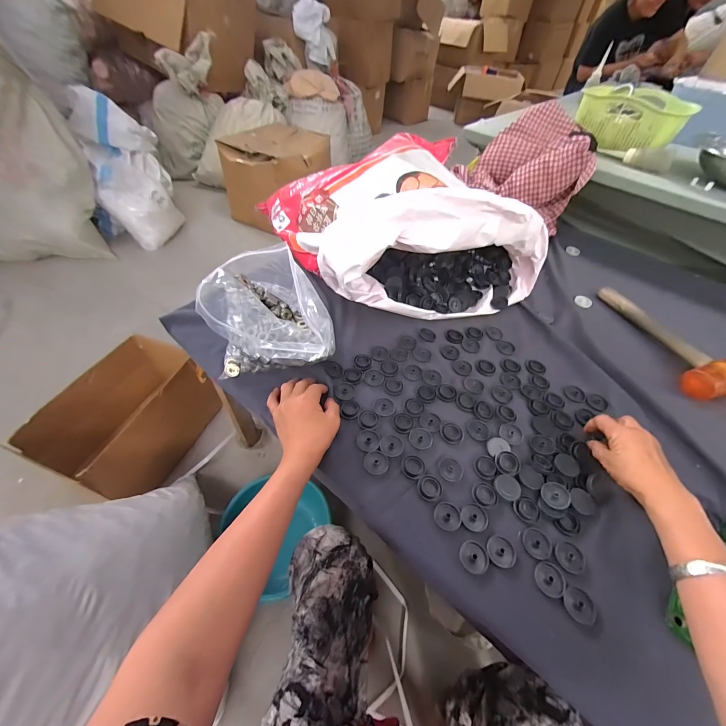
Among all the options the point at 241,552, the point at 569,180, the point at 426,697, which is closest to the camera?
the point at 241,552

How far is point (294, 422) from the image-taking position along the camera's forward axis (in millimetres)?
425

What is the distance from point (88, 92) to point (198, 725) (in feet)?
8.36

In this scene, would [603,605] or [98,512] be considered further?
[98,512]

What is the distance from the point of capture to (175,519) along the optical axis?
2.056 feet

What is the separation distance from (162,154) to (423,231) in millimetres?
2411

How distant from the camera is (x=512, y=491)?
0.43 m

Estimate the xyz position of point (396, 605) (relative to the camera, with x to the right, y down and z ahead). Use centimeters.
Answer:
(7.7, 55.8, 73.7)

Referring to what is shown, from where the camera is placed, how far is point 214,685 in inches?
9.79

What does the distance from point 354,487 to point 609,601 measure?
1.024 ft

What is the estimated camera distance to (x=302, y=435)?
417 mm

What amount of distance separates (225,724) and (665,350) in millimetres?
1098

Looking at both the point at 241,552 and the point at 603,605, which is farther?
the point at 603,605

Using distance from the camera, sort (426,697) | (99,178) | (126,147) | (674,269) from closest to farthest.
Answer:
(426,697) → (674,269) → (99,178) → (126,147)

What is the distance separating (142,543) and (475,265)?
2.747ft

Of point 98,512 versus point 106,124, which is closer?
point 98,512

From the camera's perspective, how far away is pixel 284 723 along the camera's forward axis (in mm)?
357

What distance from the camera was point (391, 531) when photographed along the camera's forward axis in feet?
1.33

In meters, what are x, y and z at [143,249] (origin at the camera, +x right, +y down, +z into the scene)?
(-1.074, -0.558, 1.573)

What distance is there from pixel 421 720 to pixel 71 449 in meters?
0.98

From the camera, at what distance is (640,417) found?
518mm

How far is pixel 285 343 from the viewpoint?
1.608ft

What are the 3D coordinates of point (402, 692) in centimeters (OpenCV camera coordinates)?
(7.8, 66.0, 64.3)
